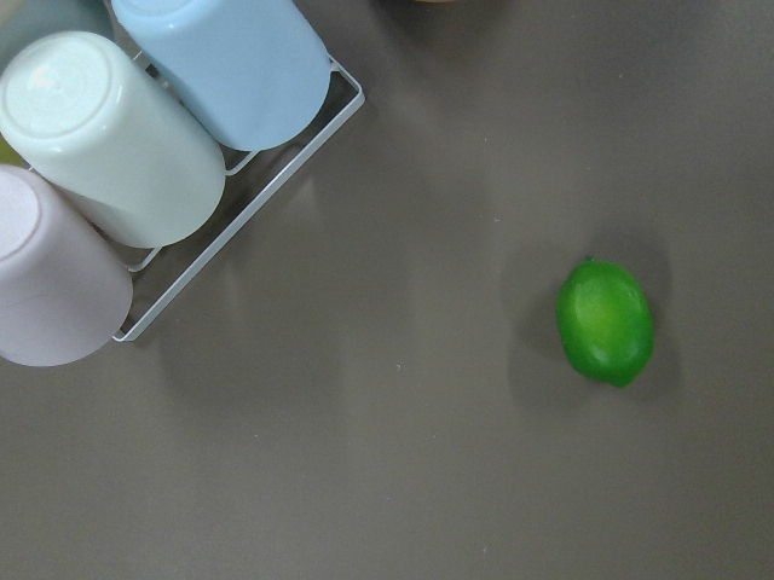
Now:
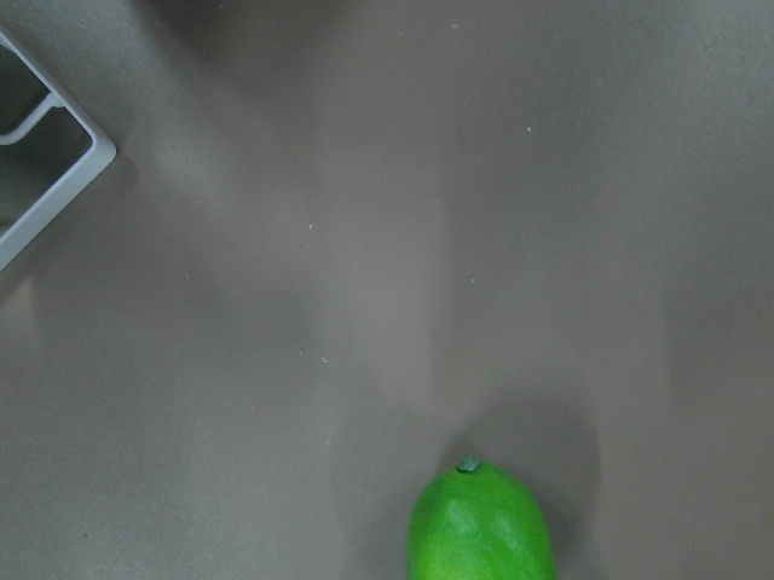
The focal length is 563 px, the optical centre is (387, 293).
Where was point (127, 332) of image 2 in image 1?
[373, 207]
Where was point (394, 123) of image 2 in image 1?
[535, 74]
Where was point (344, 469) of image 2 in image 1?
[510, 284]
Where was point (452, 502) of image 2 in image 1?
[589, 276]
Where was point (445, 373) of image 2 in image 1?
[572, 223]
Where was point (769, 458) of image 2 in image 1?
out of view
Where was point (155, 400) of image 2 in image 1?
[391, 247]
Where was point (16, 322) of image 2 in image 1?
[303, 203]
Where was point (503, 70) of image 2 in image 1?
[602, 40]
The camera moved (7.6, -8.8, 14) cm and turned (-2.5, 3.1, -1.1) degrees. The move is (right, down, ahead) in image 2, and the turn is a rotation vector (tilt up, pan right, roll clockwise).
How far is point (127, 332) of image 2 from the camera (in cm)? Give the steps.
In image 1: (373, 207)
Lens distortion: small
Corrected for the turn = (373, 207) rotated by (2.5, -3.1, 1.1) degrees = (344, 181)
Disparity in x = 344 − 127 = 217 px
Pixels from centre = 344 − 387 = -43 px
Depth = (focal length × move right − pixels from centre × move ahead) ÷ disparity = (563 × 7.6 − (-43) × 14) ÷ 217 = (4278.8 − (-602)) ÷ 217 = 4880.8 ÷ 217 = 22.5 cm
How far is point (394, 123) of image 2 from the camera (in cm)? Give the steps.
In image 1: (535, 74)
Lens distortion: small
Corrected for the turn = (535, 74) rotated by (2.5, -3.1, 1.1) degrees = (510, 51)
Disparity in x = 510 − 394 = 116 px
Pixels from centre = 510 − 387 = 123 px
Depth = (focal length × move right − pixels from centre × move ahead) ÷ disparity = (563 × 7.6 − 123 × 14) ÷ 116 = (4278.8 − 1722) ÷ 116 = 2556.8 ÷ 116 = 22.0 cm
